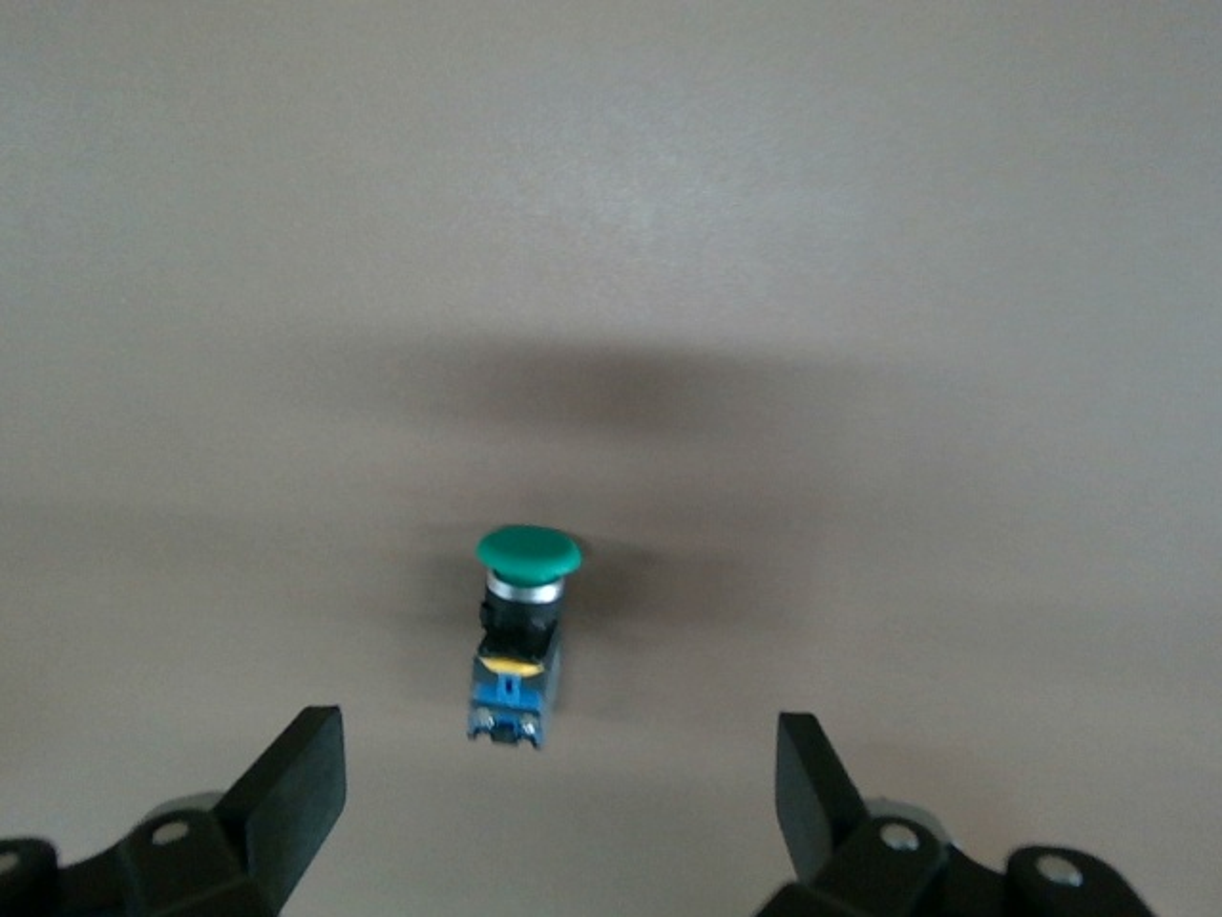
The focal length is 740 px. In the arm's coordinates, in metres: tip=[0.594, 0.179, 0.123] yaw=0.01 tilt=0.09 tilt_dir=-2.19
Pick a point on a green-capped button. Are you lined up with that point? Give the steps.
Green-capped button: at (527, 554)
Where the gripper would land: (603, 550)
Gap right in the picture ≈ -0.025 m
Gap up in the picture ≈ 0.006 m
Picture right, in the arm's axes = (cos(yaw), sin(yaw)) = (cos(0.01), sin(0.01)) = (1.000, 0.010)
Picture up, in the arm's axes = (-sin(yaw), cos(yaw)) = (-0.010, 1.000)
Move = gap right × picture right + gap up × picture up = -0.025 × (1.000, 0.010) + 0.006 × (-0.010, 1.000) = (-0.025, 0.006) m
New position = tip + move = (0.594, 0.179) + (-0.025, 0.006) = (0.569, 0.185) m
Distance to move = √((-0.025)² + 0.006²) = 0.026 m
Lined up (within 0.02 m)? 0.026 ≥ 0.02, so no
